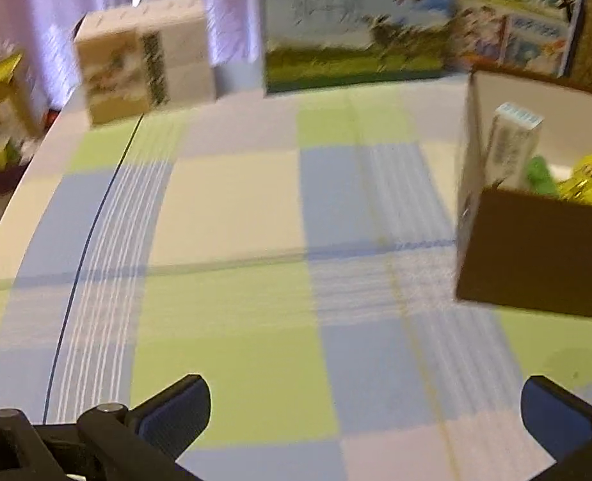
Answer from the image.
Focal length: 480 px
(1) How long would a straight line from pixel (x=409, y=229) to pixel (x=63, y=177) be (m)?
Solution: 0.414
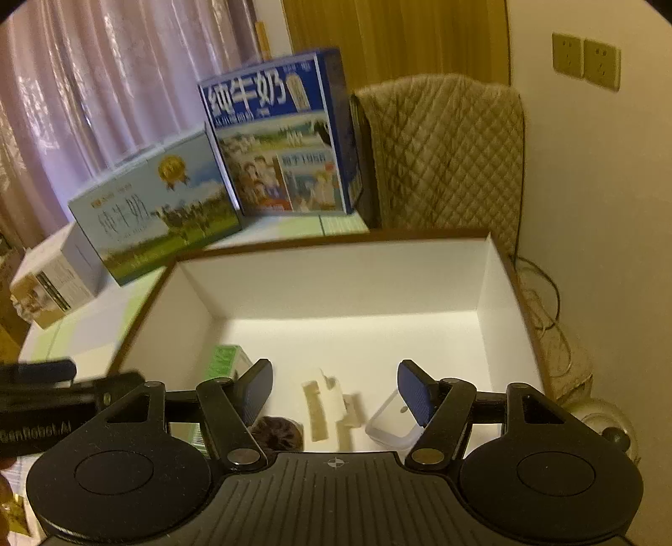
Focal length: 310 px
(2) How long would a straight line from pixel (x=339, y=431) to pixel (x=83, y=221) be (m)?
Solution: 0.522
